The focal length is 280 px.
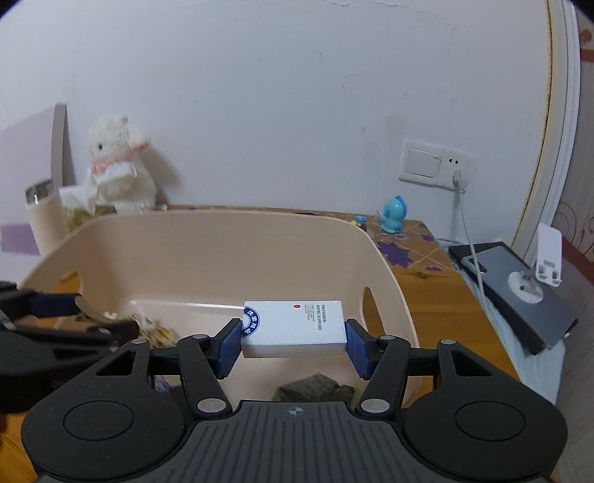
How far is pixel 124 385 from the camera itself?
57 mm

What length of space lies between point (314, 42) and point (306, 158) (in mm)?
234

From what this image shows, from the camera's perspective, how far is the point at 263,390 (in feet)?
0.75

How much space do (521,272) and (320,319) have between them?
1.911 ft

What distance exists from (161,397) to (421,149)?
23.00 inches

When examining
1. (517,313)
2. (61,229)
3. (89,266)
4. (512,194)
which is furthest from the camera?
(512,194)

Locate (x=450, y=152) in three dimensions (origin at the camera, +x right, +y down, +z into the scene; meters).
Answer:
(0.324, -0.226, 0.490)

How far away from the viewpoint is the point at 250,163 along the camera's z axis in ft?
1.72

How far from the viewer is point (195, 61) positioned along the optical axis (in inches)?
15.86

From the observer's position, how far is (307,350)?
0.408 ft

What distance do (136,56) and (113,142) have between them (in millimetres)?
201

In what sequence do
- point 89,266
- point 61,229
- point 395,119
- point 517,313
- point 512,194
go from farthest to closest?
point 512,194, point 395,119, point 517,313, point 61,229, point 89,266

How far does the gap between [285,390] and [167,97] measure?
55.0 cm

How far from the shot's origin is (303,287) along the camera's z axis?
0.30 metres

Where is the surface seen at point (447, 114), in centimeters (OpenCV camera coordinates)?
(30.5, -29.7, 44.9)

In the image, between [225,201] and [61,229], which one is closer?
[61,229]

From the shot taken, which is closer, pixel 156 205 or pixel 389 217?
pixel 389 217

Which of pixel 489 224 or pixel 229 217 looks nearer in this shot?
pixel 229 217

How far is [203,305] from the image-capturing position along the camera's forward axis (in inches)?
12.18

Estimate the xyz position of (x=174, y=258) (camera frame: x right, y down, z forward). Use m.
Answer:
(-0.134, -0.002, 0.280)

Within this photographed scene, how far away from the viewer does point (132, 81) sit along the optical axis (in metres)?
0.41

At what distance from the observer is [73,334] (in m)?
0.11

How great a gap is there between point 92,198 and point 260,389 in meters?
0.41
